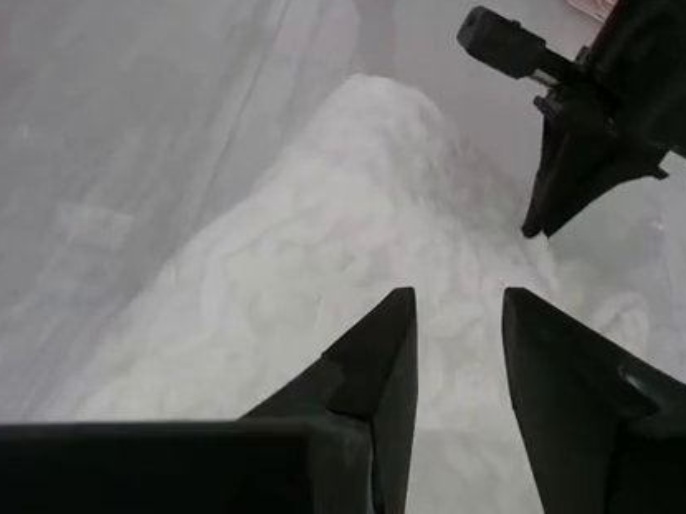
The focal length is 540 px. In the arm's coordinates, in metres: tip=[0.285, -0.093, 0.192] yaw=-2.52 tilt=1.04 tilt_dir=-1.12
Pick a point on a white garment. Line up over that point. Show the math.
White garment: pixel (381, 210)
Where the gripper would land: (323, 499)
Gap right in the image ~ 0.016 m
Gap up in the image ~ 0.157 m
Image right, in the arm's axes = (cos(yaw), sin(yaw)) = (cos(-2.52), sin(-2.52)) = (-0.813, -0.582)
Image up, in the arm's axes = (-sin(yaw), cos(yaw)) = (0.582, -0.813)
Move = gap right * image right + gap up * image up = 0.016 * (-0.813, -0.582) + 0.157 * (0.582, -0.813) = (0.078, -0.137) m
Target = tip + move = (0.285, -0.093) + (0.078, -0.137) = (0.363, -0.230) m
Distance to move = sqrt(0.078**2 + (-0.137)**2) = 0.158 m
Lined up to begin with (within 0.02 m)? 0.158 >= 0.02, so no
